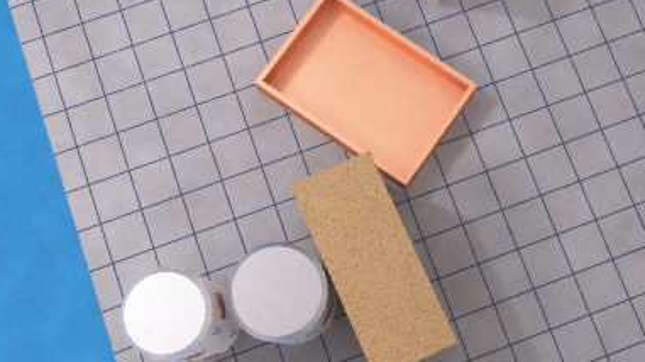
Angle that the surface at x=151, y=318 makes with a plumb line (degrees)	90
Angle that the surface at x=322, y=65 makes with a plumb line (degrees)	90
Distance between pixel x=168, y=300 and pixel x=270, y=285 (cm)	7.3
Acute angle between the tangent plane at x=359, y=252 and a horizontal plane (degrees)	0
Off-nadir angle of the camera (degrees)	13
